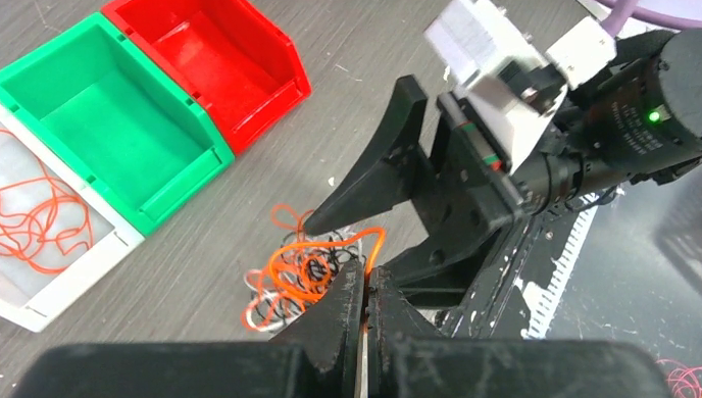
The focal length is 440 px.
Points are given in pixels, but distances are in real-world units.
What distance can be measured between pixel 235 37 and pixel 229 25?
0.015 metres

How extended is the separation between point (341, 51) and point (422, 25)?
132mm

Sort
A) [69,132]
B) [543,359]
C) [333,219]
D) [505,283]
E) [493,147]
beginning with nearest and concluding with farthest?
1. [543,359]
2. [493,147]
3. [333,219]
4. [69,132]
5. [505,283]

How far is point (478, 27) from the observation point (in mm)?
176

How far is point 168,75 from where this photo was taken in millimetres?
435

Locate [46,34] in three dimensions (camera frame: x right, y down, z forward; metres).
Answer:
(-0.331, -0.179, 0.497)

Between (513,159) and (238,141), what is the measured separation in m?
0.331

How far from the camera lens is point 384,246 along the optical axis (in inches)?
20.67

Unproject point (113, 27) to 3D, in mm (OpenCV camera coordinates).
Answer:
(-227, -165, 436)

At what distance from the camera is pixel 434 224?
0.936 feet

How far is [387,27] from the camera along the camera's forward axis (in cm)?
60.8

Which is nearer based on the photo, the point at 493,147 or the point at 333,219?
the point at 493,147

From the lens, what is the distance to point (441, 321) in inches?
20.30

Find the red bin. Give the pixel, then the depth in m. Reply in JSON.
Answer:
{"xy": [208, 45], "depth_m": 0.537}

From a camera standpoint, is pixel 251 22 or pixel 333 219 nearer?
pixel 333 219

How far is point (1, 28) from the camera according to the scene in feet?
1.601

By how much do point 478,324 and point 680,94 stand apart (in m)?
0.392

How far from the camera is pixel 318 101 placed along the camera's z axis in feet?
1.817
